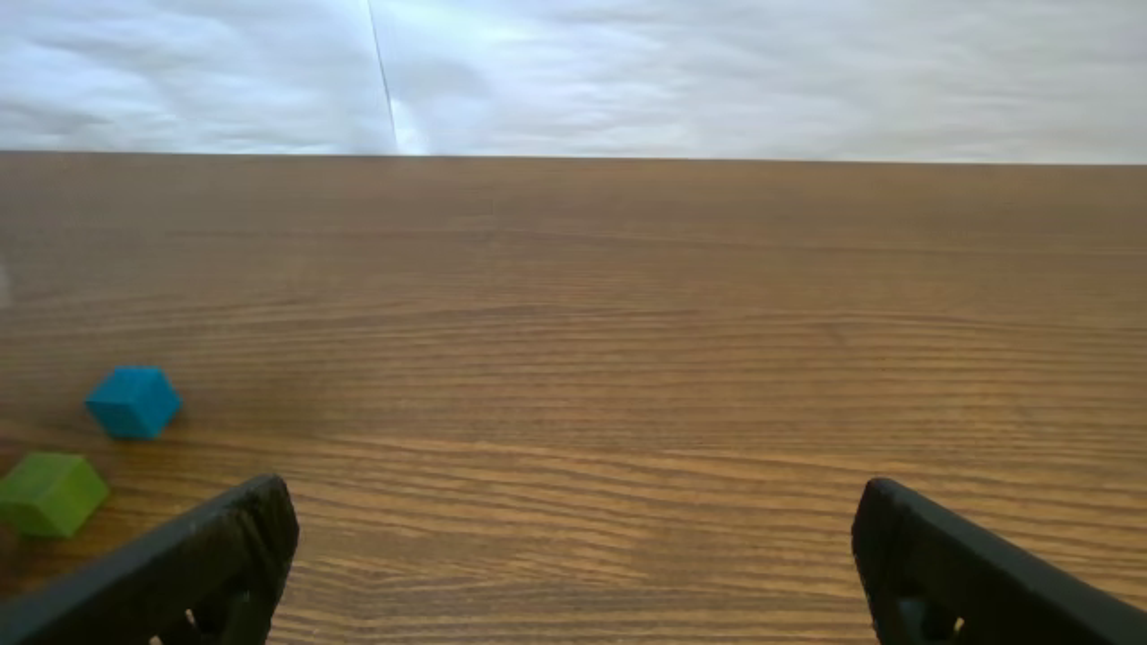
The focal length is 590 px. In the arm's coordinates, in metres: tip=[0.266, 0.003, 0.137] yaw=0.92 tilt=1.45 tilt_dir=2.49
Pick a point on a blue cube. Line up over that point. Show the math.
Blue cube: pixel (133, 402)
Spot straight below the gripper: below the picture
Offset right in the picture: about -0.230 m
Offset up in the picture: about 0.155 m
Picture right, in the arm's axes = (cos(yaw), sin(yaw)) = (cos(0.92), sin(0.92)) = (0.606, 0.796)
Picture up, in the arm's axes = (-sin(yaw), cos(yaw)) = (-0.796, 0.606)
Move = offset right * picture right + offset up * picture up = -0.230 * (0.606, 0.796) + 0.155 * (-0.796, 0.606) = (-0.263, -0.089) m
Goal = tip + move = (0.266, 0.003) + (-0.263, -0.089) = (0.003, -0.086) m
Length of the move = sqrt((-0.263)^2 + (-0.089)^2) = 0.278 m
Already lined up (within 0.02 m)? 0.278 >= 0.02, so no
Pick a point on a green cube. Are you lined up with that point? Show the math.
Green cube: pixel (54, 490)
Spot straight below the gripper: below the picture
Offset right in the picture: about -0.227 m
Offset up in the picture: about 0.098 m
Picture right, in the arm's axes = (cos(yaw), sin(yaw)) = (cos(0.92), sin(0.92)) = (0.606, 0.796)
Picture up, in the arm's axes = (-sin(yaw), cos(yaw)) = (-0.796, 0.606)
Move = offset right * picture right + offset up * picture up = -0.227 * (0.606, 0.796) + 0.098 * (-0.796, 0.606) = (-0.216, -0.121) m
Goal = tip + move = (0.266, 0.003) + (-0.216, -0.121) = (0.050, -0.118) m
Length of the move = sqrt((-0.216)^2 + (-0.121)^2) = 0.248 m
Lined up (within 0.02 m)? 0.248 >= 0.02, so no
